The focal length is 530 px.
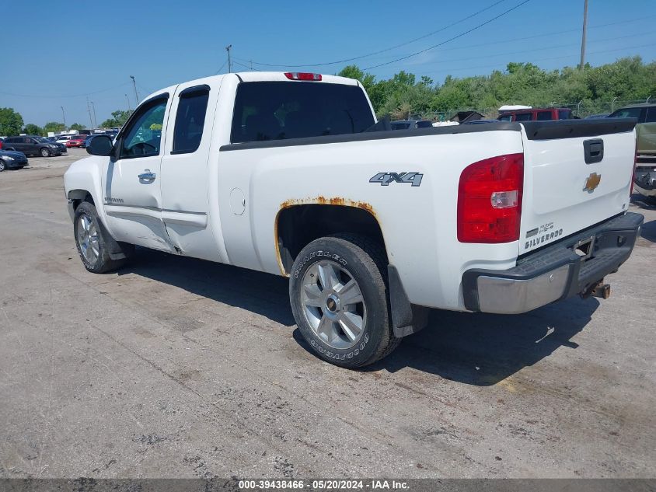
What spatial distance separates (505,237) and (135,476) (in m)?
2.27

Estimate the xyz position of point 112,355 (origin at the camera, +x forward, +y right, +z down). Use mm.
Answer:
(4116, -1667, 847)

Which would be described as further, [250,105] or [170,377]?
[250,105]

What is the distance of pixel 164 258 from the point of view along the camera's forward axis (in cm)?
729

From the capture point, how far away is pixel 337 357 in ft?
12.1

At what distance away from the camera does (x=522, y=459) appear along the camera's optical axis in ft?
8.77

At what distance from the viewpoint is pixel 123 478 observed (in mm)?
2683

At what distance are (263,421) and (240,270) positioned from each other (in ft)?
11.6

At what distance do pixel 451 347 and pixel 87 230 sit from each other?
15.5 feet

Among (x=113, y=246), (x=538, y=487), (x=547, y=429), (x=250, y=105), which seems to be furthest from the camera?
(x=113, y=246)

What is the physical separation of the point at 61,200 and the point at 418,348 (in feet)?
45.7

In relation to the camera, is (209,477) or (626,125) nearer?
(209,477)

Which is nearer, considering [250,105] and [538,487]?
[538,487]

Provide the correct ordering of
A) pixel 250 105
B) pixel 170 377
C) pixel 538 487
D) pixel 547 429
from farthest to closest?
1. pixel 250 105
2. pixel 170 377
3. pixel 547 429
4. pixel 538 487

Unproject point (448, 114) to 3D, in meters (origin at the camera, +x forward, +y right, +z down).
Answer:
(36.85, 8.36, -9.09)

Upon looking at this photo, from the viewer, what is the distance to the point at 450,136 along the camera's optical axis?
2.85 meters

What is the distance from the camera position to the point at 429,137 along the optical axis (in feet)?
9.63

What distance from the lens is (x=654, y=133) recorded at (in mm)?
10810

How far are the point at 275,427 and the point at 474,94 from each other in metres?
50.2

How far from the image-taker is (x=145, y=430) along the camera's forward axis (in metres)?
3.08

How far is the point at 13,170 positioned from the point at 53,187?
13.1 meters

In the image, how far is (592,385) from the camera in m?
3.37

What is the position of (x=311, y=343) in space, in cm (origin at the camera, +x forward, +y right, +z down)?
(386, -12, 70)
